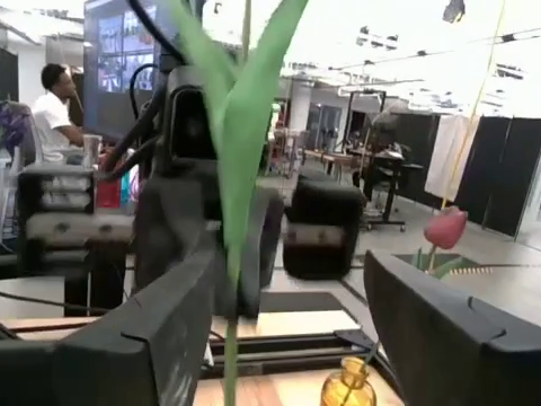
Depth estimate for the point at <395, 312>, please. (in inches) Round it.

~3 in

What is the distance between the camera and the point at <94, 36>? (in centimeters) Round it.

~115 cm

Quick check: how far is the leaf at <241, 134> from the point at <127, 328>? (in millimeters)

~84 mm

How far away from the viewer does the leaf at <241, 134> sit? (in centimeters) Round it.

~13 cm

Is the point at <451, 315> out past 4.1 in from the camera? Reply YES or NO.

NO

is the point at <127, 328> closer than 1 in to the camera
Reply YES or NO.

NO

